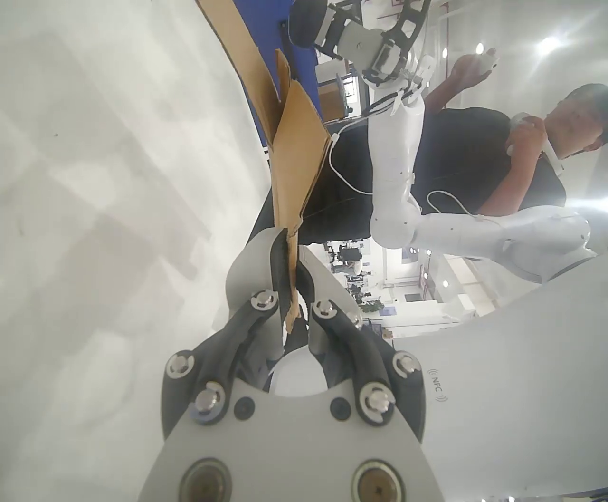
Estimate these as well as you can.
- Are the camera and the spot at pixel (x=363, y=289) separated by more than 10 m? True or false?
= False.
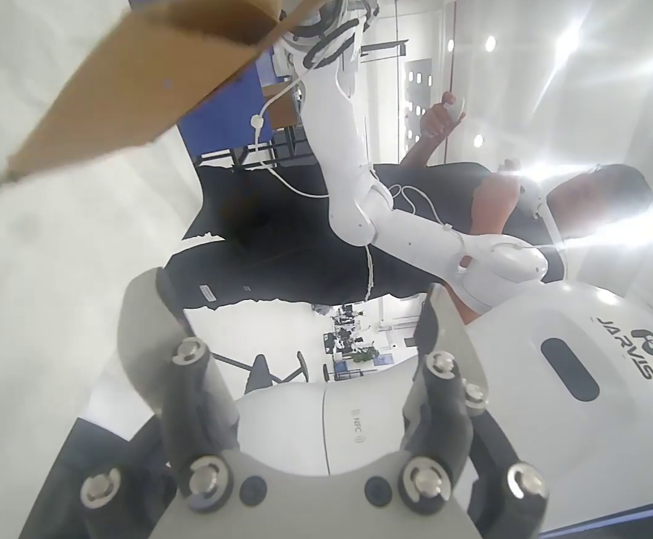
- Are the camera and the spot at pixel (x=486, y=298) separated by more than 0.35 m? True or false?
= True.
